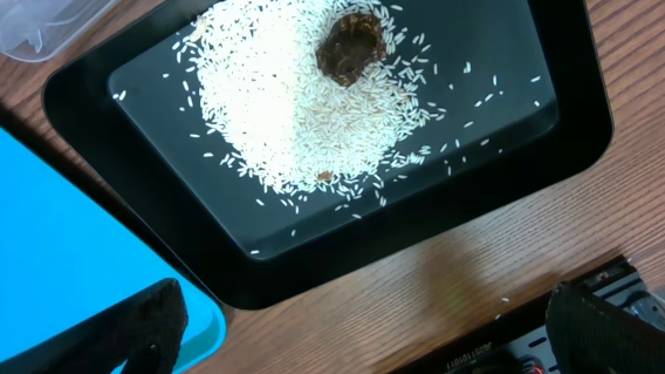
Prompt: If the end effector travels 10 inches straight along where it's pointed, does it stop short of the black tray at (550,137)? (yes/no)
Response: No.

Prompt: Tell me the sideways distance I'd have to cover to line up with the black tray at (550,137).
Response: Right: 4.9 inches.

